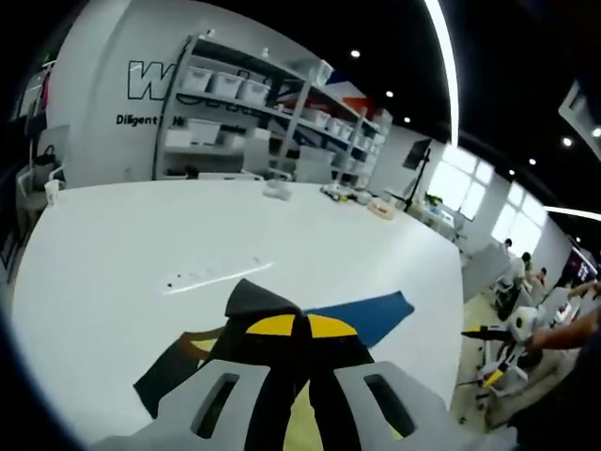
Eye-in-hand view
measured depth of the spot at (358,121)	3.23 metres
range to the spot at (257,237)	0.58 metres
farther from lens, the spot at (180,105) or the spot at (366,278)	The spot at (180,105)
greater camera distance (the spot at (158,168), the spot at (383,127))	The spot at (383,127)
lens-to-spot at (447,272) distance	0.80 metres
